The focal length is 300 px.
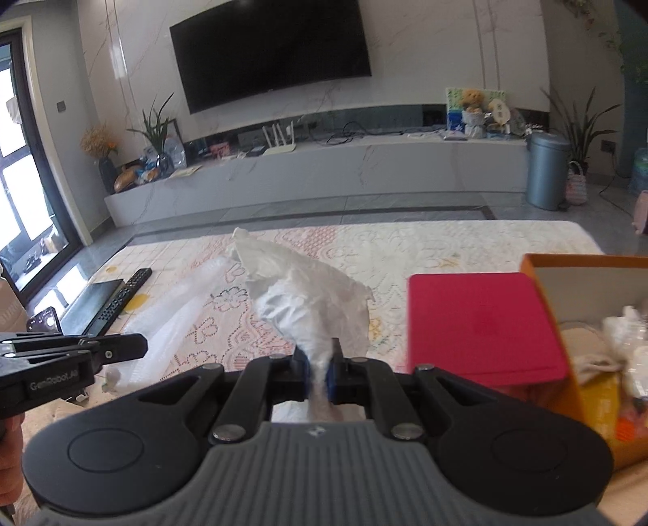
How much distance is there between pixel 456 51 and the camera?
49.91 inches

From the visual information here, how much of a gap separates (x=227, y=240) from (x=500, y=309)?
1.837 feet

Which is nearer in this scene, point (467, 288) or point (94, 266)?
point (467, 288)

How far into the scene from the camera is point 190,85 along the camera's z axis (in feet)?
5.211

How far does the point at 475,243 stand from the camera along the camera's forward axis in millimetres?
472

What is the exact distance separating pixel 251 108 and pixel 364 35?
862 mm

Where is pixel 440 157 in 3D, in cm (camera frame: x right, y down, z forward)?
(65.5, -63.7, 147.8)

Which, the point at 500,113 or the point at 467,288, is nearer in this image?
the point at 467,288

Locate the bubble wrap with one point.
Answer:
[182,311]

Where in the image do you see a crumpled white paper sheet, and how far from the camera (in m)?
(308, 287), 0.131 m

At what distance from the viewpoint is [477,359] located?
6.95 inches

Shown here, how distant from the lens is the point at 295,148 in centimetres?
169.8

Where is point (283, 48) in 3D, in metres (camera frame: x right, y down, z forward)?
(-0.206, -1.300, 1.384)

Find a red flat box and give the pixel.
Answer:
(481, 323)

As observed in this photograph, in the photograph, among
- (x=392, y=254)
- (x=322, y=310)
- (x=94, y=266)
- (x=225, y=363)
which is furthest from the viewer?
(x=94, y=266)

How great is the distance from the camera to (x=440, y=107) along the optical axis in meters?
1.522

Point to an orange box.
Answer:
(566, 335)

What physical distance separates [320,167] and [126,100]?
1759mm

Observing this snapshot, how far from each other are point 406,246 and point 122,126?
8.561ft

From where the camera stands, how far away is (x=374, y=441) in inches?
2.06

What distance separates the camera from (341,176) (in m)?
1.673
